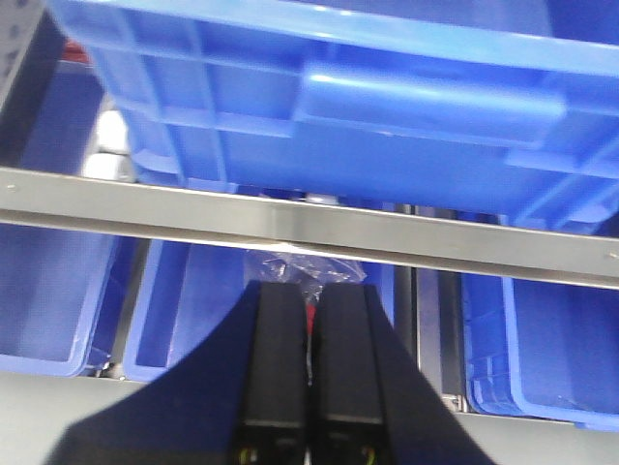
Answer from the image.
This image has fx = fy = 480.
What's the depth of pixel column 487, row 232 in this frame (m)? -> 0.335 m
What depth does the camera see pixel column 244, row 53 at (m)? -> 0.211 m
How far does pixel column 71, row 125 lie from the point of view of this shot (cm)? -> 40.0 cm
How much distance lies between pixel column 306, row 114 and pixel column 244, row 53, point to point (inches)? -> 1.5 in
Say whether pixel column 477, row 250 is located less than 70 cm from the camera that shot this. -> Yes
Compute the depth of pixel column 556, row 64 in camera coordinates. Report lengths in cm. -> 18.9 cm
